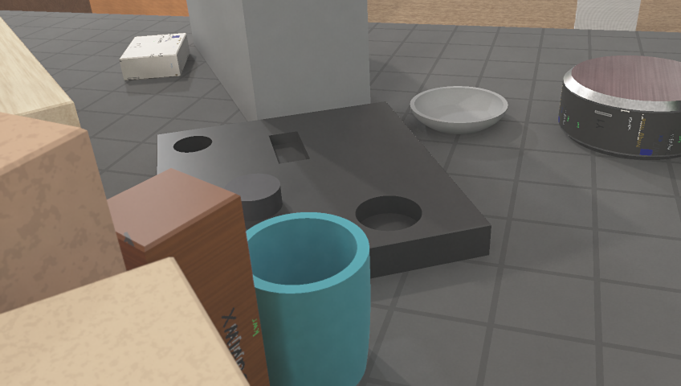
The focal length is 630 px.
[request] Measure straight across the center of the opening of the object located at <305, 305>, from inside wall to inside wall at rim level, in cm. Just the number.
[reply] 4
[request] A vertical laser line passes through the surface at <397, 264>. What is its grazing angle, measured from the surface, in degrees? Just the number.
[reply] 0
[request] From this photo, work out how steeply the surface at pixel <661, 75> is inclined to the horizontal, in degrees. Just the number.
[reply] 0
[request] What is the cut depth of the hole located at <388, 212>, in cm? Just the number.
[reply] 1
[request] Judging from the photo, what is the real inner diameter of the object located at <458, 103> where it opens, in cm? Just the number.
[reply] 6
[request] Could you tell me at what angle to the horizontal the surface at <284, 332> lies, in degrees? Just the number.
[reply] 89
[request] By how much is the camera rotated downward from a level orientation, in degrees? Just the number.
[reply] 30
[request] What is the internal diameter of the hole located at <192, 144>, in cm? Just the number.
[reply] 2
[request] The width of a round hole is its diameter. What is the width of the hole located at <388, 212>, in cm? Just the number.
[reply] 3
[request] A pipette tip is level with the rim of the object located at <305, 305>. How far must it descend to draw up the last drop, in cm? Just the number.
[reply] 5
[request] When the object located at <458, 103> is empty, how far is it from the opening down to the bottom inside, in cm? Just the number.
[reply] 1
